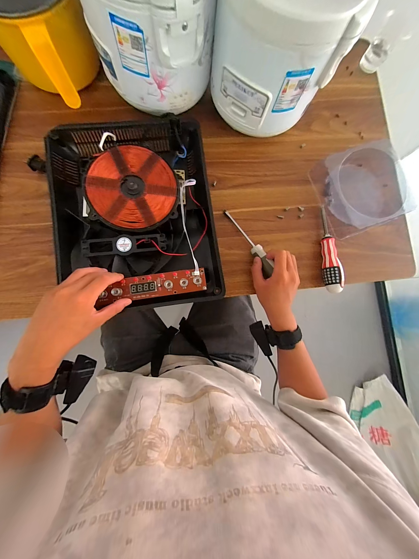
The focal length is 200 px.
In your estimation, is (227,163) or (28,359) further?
(227,163)

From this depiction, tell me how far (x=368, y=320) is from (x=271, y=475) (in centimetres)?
128.3

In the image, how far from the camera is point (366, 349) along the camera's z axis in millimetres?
1164

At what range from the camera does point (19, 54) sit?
1.157ft

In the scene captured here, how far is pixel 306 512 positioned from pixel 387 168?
61.1 cm

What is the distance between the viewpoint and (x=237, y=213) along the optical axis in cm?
41.5

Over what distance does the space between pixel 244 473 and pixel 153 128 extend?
55.8 centimetres

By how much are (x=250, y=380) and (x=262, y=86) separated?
59.1 cm

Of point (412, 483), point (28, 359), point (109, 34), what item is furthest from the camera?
point (412, 483)

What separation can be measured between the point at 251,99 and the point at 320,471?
0.542m

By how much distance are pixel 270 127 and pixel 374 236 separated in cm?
32.9

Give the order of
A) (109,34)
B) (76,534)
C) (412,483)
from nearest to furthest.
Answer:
(76,534) < (109,34) < (412,483)

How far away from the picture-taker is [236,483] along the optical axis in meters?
0.188

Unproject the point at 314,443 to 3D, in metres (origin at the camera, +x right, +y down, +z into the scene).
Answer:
(0.139, 0.216, 0.264)

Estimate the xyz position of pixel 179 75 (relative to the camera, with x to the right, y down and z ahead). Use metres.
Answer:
(-0.051, -0.351, 0.345)

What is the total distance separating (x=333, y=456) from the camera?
9.45 inches

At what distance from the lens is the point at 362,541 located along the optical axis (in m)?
0.163

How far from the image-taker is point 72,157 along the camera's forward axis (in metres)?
0.375

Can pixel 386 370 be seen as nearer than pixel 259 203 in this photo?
No

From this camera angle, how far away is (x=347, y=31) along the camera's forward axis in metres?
0.272

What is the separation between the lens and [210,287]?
369 mm

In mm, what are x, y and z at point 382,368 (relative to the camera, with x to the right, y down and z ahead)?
(1004, 518, 1162)

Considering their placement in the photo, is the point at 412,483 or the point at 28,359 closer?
the point at 28,359
